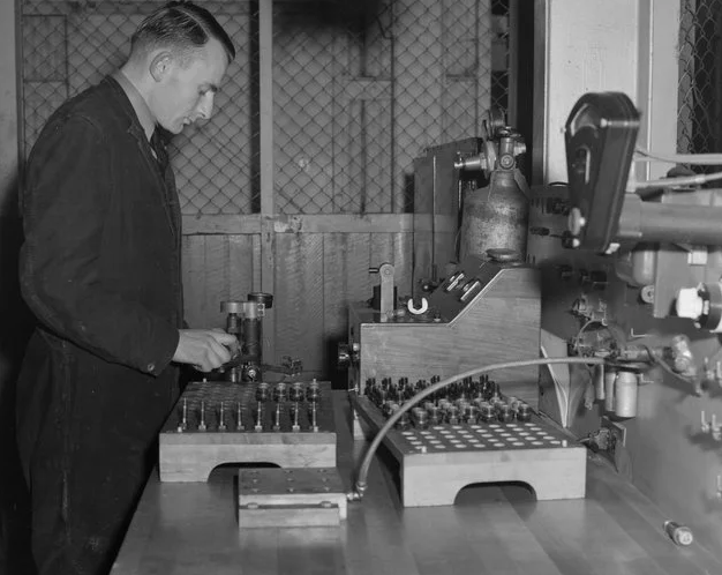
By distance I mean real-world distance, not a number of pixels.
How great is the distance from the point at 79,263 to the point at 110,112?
12.7 inches

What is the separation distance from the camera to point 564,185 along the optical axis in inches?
71.1

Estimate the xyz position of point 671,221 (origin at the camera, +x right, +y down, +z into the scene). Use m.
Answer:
(0.36, -0.08, 1.00)

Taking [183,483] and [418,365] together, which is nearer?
[183,483]

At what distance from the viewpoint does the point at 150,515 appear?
1.13 meters

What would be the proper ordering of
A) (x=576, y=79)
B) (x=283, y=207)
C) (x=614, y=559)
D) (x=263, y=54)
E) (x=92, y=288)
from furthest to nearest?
(x=283, y=207)
(x=263, y=54)
(x=576, y=79)
(x=92, y=288)
(x=614, y=559)

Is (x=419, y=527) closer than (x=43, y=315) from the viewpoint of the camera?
Yes

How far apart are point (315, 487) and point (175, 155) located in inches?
126

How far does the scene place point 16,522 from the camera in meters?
3.64

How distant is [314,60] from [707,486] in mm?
3343

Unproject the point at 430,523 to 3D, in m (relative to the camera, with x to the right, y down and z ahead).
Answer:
(0.09, 0.30, 1.10)

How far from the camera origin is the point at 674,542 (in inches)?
42.7

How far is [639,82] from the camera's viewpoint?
6.18 ft

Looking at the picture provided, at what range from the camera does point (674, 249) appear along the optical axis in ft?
3.67

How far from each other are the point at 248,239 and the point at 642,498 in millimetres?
2804

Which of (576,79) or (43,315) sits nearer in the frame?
(43,315)

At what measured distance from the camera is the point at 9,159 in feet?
11.1

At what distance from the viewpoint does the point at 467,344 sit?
5.55ft

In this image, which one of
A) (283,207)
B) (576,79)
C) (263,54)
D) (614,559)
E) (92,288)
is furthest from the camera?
(283,207)

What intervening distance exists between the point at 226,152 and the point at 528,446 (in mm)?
3186

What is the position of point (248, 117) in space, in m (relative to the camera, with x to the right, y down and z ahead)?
(-0.54, -0.82, 4.12)

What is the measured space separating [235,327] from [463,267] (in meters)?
0.55

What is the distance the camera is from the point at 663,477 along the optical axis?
4.28ft
